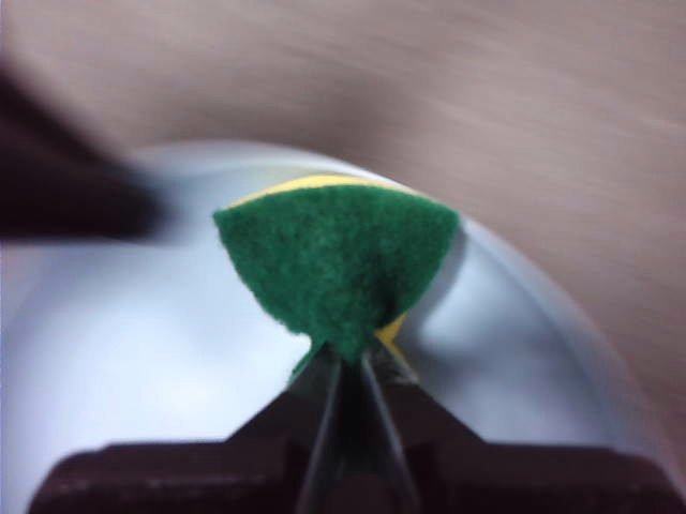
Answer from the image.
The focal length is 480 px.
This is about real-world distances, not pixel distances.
How far is the spot at pixel x=346, y=358 from the spot at pixel x=375, y=96?
9.2 in
Work out how far the spot at pixel x=135, y=66 is from the spot at pixel x=240, y=97.
3.4 in
Let me know the depth of the spot at pixel x=346, y=358.
4.6 in
Does the spot at pixel x=384, y=367 appear closer to the camera than the spot at pixel x=135, y=66 in this picture?
Yes
How far away does the spot at pixel x=298, y=413 sit from the point where this was shot?
3.5 in
Which is the far one, the spot at pixel x=375, y=96 or the spot at pixel x=372, y=253?
The spot at pixel x=375, y=96
the depth at the spot at pixel x=240, y=97?
12.7 in
